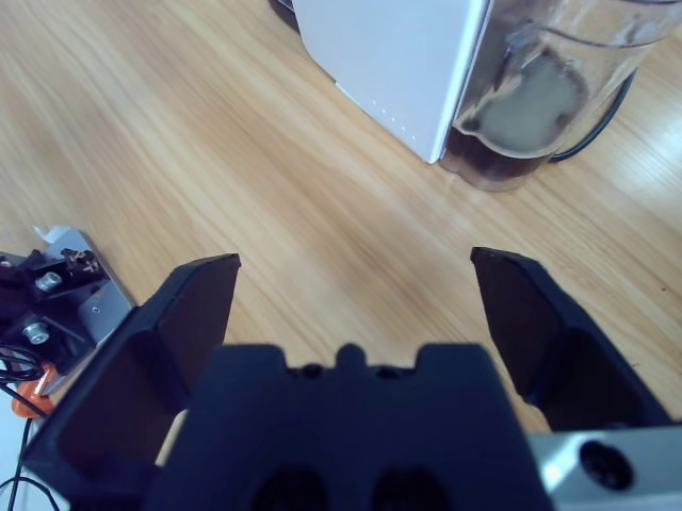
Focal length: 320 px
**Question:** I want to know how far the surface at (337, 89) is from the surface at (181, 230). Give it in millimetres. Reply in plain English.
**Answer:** Somewhere around 196 millimeters.

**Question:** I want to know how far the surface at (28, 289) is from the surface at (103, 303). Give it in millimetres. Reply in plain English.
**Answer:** Somewhere around 51 millimeters.

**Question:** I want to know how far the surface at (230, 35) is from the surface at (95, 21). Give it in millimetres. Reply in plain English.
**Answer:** Somewhere around 181 millimeters.

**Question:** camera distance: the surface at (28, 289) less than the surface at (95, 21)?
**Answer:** yes

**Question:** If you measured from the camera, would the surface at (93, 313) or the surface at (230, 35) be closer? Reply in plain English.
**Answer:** The surface at (93, 313), it seems.

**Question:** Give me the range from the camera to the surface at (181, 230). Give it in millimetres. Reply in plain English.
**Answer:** Approximately 286 millimeters.

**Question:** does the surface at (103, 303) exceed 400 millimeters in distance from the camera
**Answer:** no

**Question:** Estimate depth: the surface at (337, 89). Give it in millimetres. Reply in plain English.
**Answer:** It's about 301 millimeters away.

